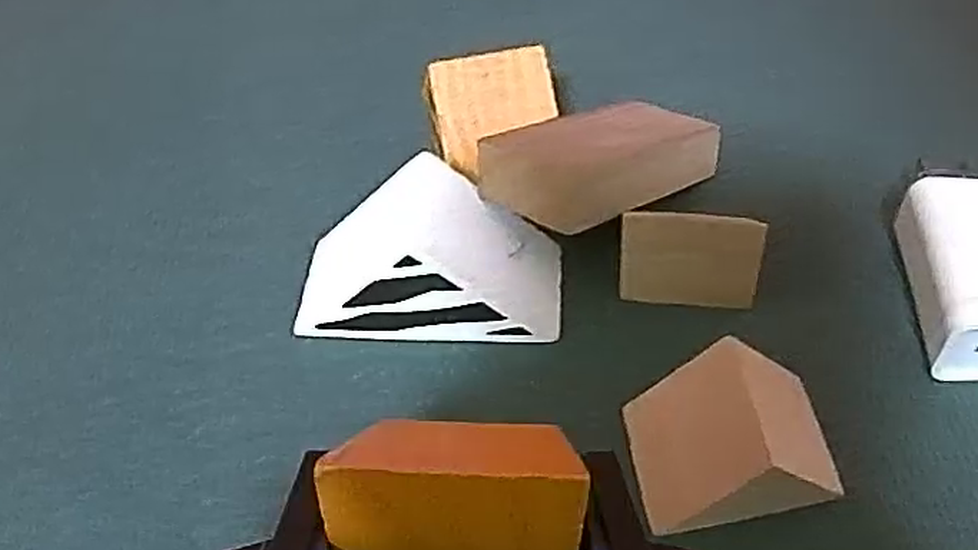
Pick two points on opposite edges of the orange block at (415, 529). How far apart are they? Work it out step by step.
Physical size ~ 3.0 cm
Opposite edges: (325, 526), (579, 535)
Size in pixels = sqrt((579 - 325)**2 + (535 - 526)**2) = 254 px
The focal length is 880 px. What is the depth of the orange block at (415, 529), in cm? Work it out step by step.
Distance from the camera = focal length * physical size / size in pixels = 880 * 3.0 / 254 = 10.4 cm
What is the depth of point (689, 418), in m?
0.160
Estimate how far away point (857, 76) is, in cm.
25.3
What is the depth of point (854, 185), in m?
0.217
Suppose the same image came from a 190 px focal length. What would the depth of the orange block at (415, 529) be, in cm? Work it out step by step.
Distance from the camera = focal length * physical size / size in pixels = 190 * 3.0 / 254 = 2.2 cm
